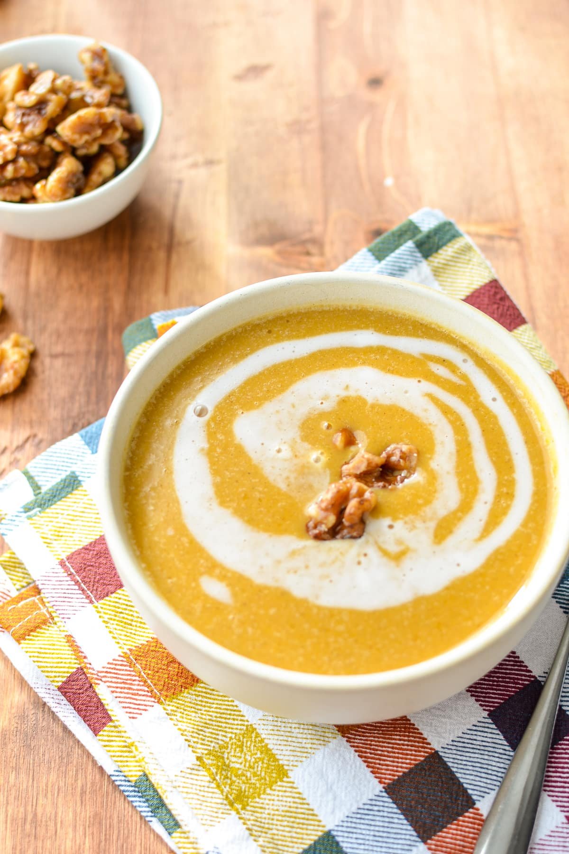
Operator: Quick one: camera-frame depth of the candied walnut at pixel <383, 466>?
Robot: 0.405 m
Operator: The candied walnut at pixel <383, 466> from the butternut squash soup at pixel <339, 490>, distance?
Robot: 0.020 m
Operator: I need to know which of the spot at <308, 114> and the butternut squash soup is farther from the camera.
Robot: The spot at <308, 114>
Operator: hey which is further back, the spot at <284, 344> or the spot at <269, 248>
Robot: The spot at <269, 248>
